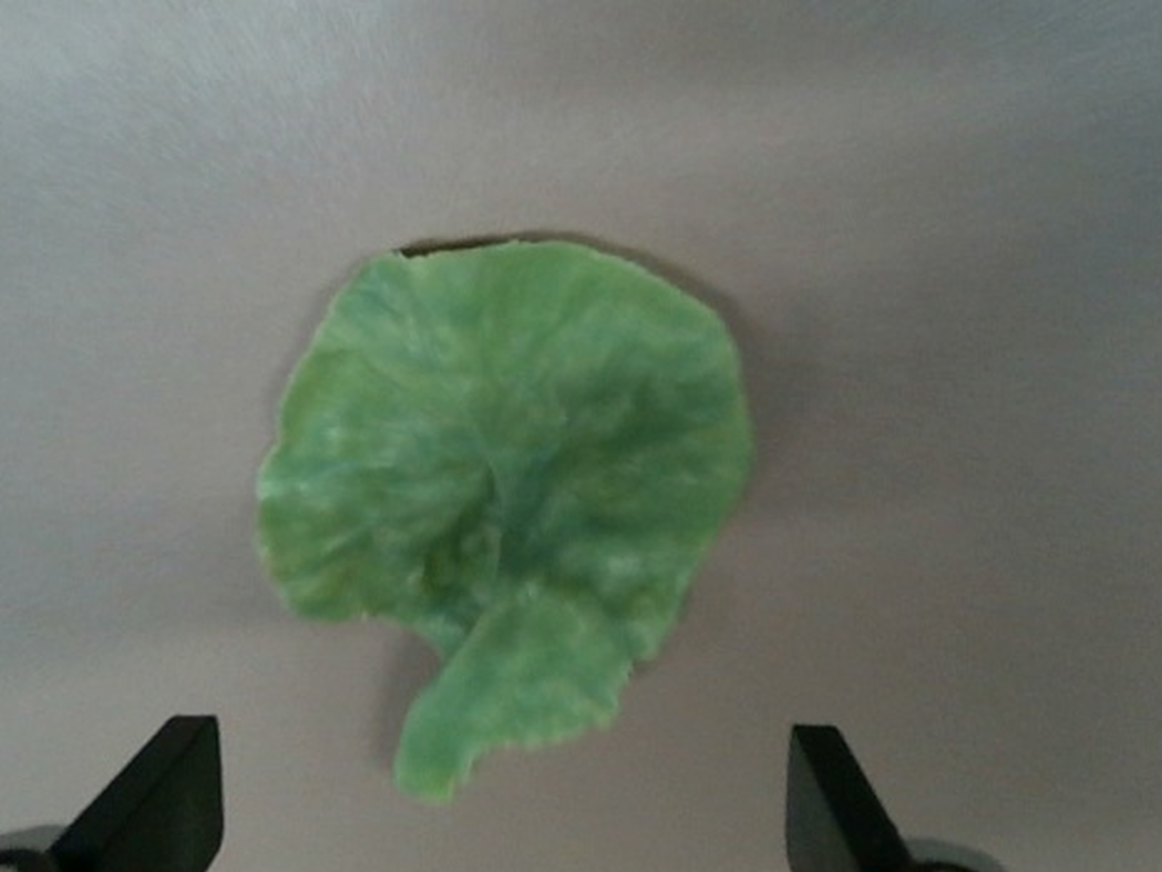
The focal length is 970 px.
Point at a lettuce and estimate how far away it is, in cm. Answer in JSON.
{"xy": [505, 485], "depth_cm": 22.3}
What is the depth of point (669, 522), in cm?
22.6
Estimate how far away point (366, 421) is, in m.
0.216
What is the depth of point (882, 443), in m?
0.220
